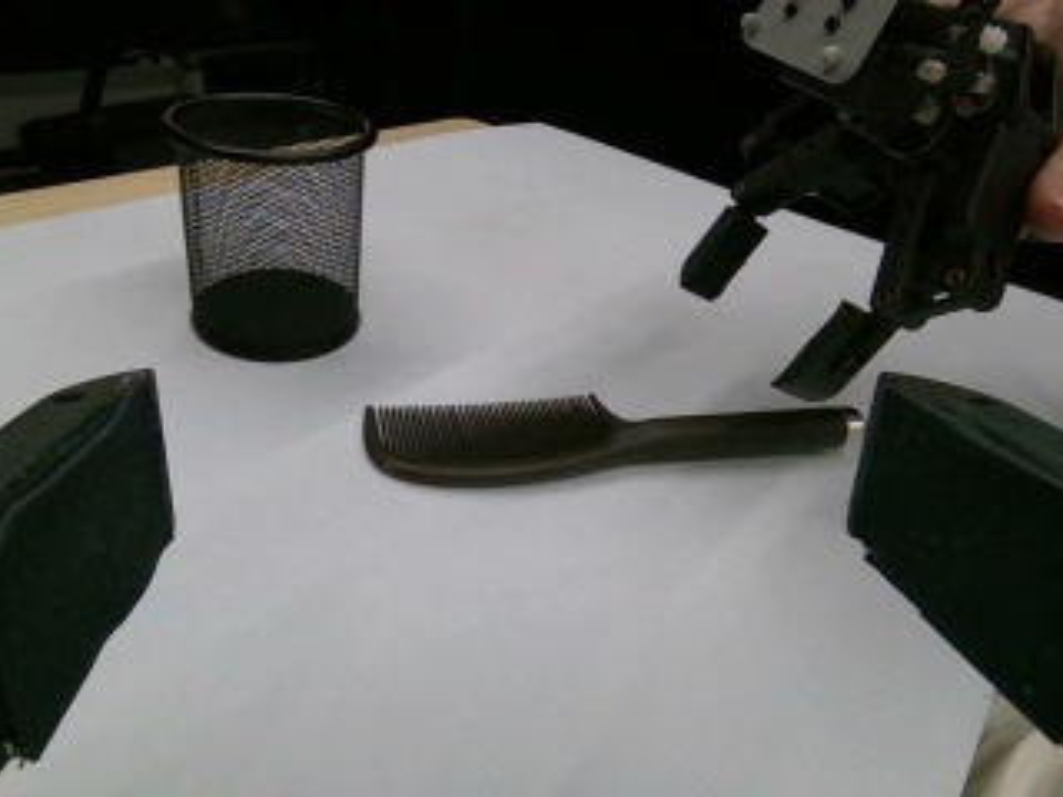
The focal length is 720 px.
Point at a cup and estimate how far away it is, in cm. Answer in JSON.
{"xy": [267, 220], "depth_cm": 29.6}
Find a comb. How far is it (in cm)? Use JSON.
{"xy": [592, 440], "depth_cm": 30.4}
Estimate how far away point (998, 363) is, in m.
0.424
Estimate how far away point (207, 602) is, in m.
0.227
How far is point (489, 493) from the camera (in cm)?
28.3
